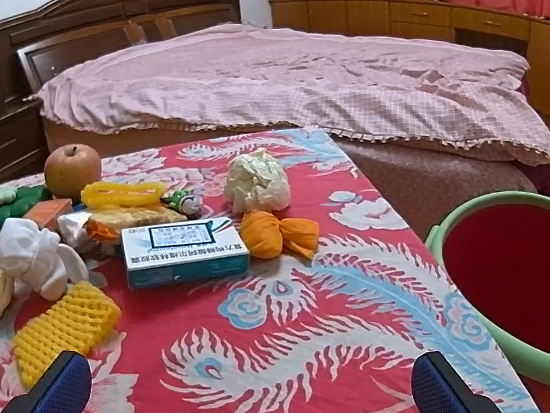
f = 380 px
How far from the apple near 72,167 is the blue-and-white box near 199,248?
a. 6.7 cm
b. 22.4 cm
c. 12.3 cm
=> b
Okay, and how long is the blue-and-white box?
a. 5.9 cm
b. 8.8 cm
=> b
Work out how far the apple is from the camera's viewpoint.
a. 18.3 cm
b. 39.7 cm
=> b
